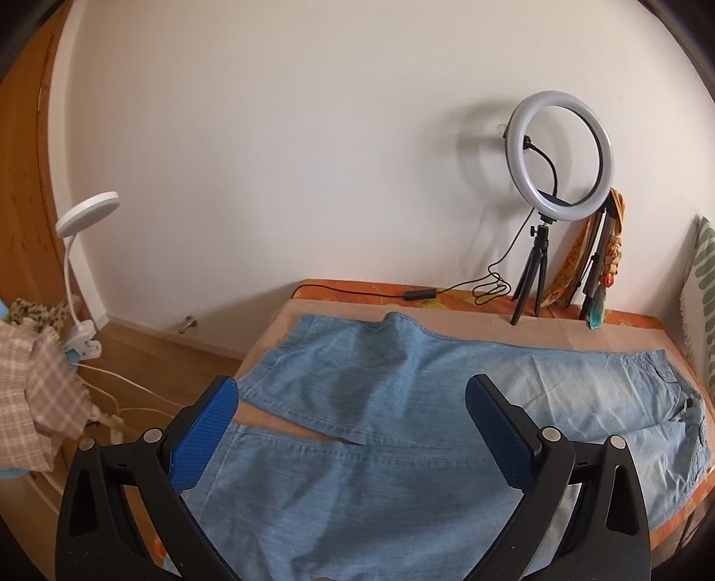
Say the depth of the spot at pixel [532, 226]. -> 17.8 in.
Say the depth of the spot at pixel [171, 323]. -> 35.8 in.
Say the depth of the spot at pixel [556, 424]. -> 11.3 in.
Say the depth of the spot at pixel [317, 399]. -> 14.2 in.
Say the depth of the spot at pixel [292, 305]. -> 22.7 in.
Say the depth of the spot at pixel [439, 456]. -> 10.9 in.
